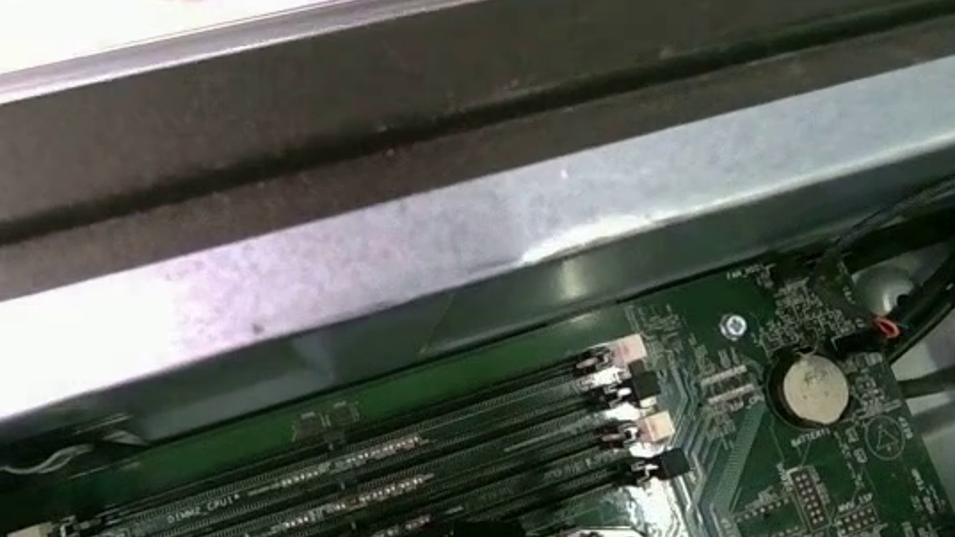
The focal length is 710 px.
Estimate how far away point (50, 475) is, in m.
0.170
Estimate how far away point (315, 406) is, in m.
0.184
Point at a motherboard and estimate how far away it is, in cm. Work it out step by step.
Position in the image: (712, 416)
Endpoints: (32, 479), (937, 477)
Apparent size = sqrt((937 - 32)**2 + (479 - 477)**2) = 905 px
Actual size ~ 24.6 cm
Distance = focal length * actual size / apparent size = 710 * 24.6 / 905 = 19.3 cm
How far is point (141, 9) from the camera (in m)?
0.229
